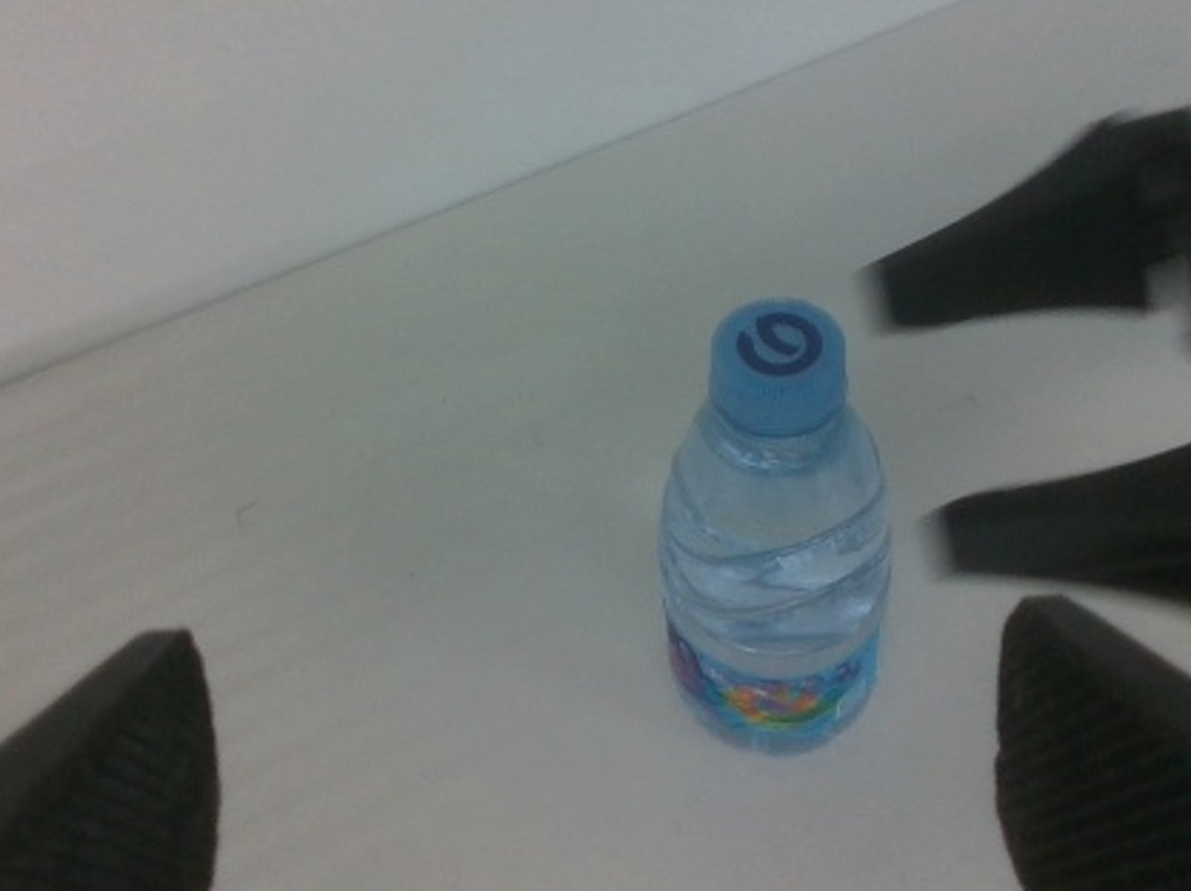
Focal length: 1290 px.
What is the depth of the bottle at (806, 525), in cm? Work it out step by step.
True size ~ 6.1 cm
Edges: (661, 525), (889, 525)
Size in the image = 889 - 661 = 228 px
Depth = focal length * true size / size in the image = 1290 * 6.1 / 228 = 34.5 cm
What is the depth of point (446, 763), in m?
0.421
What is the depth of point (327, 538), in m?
0.490
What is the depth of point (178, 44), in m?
0.498
